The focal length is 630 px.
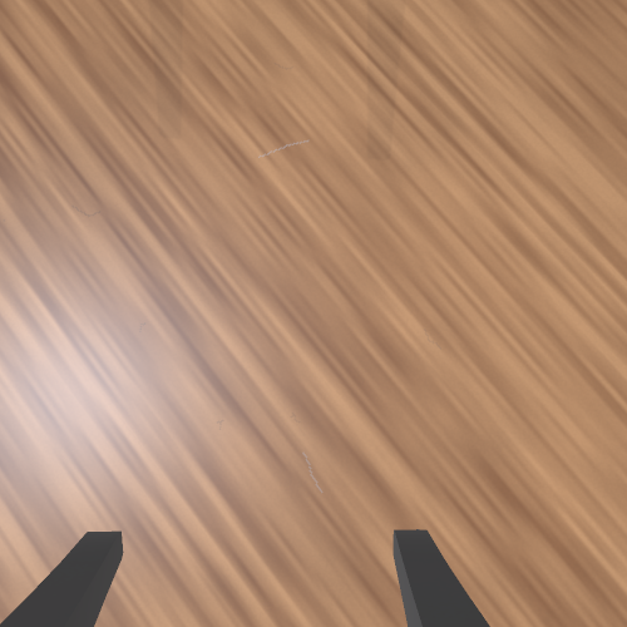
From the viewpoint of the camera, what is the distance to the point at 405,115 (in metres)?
0.20

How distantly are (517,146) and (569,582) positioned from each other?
132 millimetres

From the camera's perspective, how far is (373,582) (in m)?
0.18

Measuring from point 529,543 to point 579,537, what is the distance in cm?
1.4

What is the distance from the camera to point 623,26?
0.21 meters

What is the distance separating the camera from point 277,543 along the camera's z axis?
0.603 ft

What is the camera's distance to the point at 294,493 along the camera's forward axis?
7.33 inches

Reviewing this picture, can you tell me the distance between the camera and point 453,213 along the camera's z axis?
19.9 cm

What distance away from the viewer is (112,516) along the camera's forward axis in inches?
7.39

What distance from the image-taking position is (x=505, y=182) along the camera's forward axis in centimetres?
20.0

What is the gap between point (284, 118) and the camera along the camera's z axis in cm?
20.7

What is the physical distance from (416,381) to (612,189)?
3.39 inches

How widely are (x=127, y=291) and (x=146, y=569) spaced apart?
84 millimetres

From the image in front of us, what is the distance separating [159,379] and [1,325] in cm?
5.5

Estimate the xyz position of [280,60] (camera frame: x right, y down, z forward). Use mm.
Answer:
(-11, -85, 211)

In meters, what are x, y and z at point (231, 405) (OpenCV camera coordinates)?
(-0.025, 0.028, 0.192)

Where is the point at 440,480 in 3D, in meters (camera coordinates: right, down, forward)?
(0.037, 0.049, 0.185)

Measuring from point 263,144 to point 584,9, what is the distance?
0.377 feet
